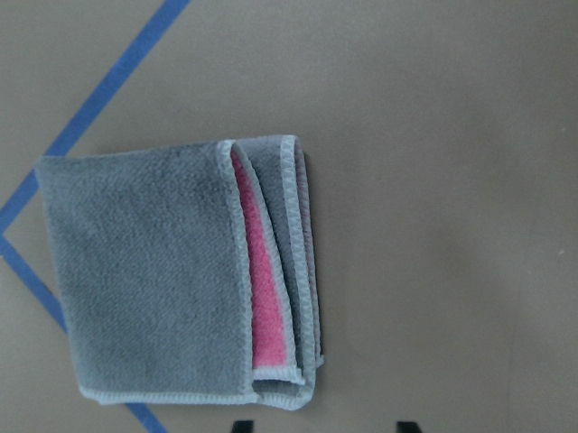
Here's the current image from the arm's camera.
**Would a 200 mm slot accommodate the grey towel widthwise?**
yes

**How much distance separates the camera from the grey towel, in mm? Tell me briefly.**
The grey towel sits 201 mm from the camera.

